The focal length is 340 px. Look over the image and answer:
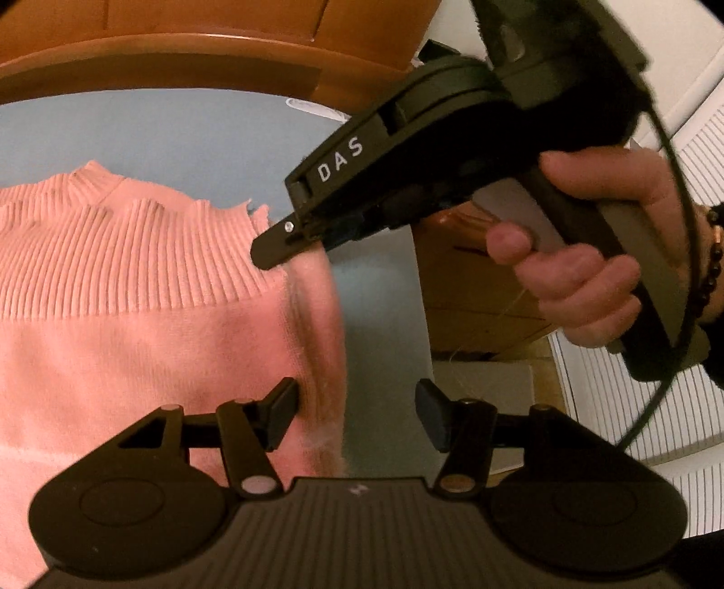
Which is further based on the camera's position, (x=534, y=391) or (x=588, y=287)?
(x=534, y=391)

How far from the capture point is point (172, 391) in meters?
0.17

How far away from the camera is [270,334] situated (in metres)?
0.19

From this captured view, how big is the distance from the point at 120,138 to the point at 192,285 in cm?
21.8

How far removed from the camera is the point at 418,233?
1.132 ft

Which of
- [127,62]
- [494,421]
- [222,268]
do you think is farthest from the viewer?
[127,62]

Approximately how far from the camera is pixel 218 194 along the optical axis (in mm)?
259

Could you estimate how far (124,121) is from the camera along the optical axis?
0.26m

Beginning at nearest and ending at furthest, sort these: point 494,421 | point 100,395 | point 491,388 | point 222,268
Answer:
1. point 494,421
2. point 100,395
3. point 222,268
4. point 491,388

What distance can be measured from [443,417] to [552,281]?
0.07 meters

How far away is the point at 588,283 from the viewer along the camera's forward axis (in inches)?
4.20

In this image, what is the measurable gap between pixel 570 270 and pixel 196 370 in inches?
7.44

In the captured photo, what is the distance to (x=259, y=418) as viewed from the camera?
109 millimetres

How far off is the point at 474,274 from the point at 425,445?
0.829 feet

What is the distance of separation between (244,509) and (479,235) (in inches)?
13.02

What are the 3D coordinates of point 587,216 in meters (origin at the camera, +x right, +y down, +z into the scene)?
(0.084, -0.033, 0.102)

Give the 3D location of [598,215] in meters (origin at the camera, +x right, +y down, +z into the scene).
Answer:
(0.089, -0.034, 0.100)

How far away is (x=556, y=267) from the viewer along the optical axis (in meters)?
0.11

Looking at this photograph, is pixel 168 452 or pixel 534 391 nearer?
pixel 168 452

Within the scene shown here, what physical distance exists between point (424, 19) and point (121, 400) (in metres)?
0.45

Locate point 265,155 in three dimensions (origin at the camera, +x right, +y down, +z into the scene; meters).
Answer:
(-0.091, -0.147, 0.298)

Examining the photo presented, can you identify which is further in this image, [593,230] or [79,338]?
[79,338]

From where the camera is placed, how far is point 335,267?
267 millimetres
